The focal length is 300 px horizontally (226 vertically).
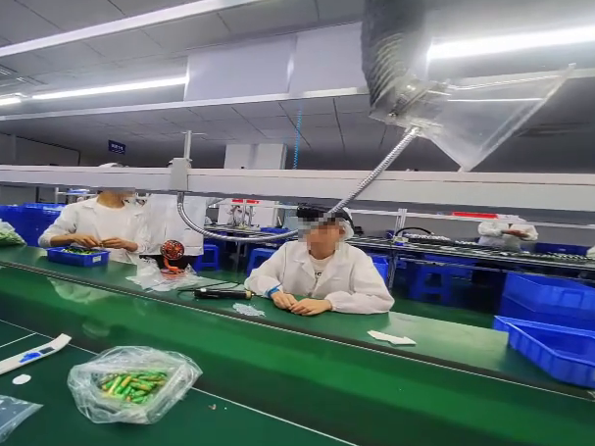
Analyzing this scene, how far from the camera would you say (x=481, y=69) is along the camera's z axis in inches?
32.04

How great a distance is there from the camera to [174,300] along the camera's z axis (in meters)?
0.923

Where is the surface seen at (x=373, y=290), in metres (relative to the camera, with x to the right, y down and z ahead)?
(0.247, 0.310, 1.151)

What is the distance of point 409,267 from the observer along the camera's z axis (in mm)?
4206

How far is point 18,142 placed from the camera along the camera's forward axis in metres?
5.093

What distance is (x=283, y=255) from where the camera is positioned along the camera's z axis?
1.281 m

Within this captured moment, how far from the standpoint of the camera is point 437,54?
30.09 inches

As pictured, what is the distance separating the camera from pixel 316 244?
1.205 meters

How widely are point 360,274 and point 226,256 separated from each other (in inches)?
168.10

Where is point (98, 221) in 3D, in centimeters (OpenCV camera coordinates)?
(-103.5, -1.2, 139.1)

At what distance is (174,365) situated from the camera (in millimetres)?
429

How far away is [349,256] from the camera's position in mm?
1238

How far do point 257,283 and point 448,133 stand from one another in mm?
851

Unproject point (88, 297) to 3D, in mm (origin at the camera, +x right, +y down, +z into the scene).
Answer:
(-1207, 581, 1516)
